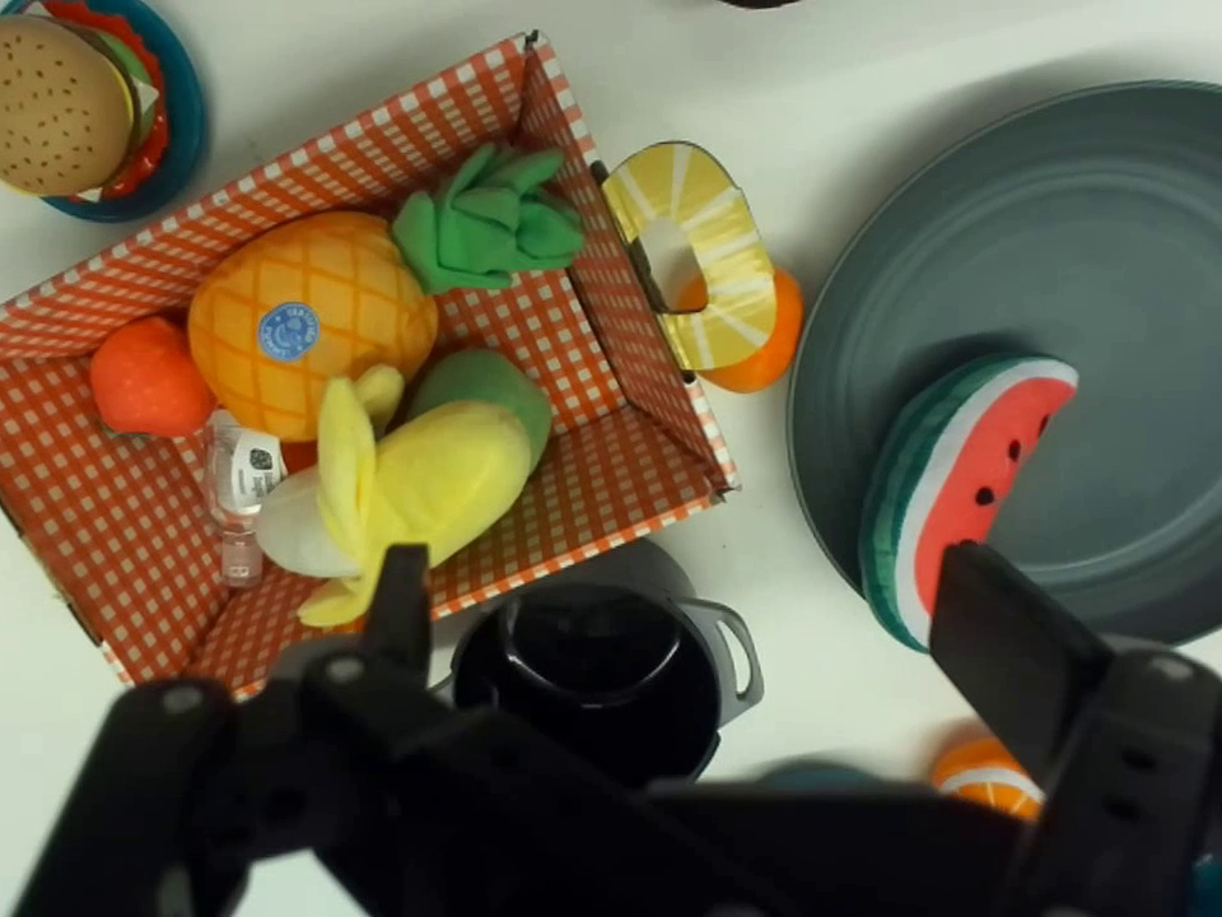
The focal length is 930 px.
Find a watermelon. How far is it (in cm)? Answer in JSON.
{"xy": [968, 428], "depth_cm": 38.6}
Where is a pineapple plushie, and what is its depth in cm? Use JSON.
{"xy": [312, 307], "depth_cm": 34.9}
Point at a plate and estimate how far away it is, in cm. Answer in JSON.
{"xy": [1086, 243], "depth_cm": 40.4}
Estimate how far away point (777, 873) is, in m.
0.084
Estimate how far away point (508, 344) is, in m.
0.428
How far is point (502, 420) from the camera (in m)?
0.336
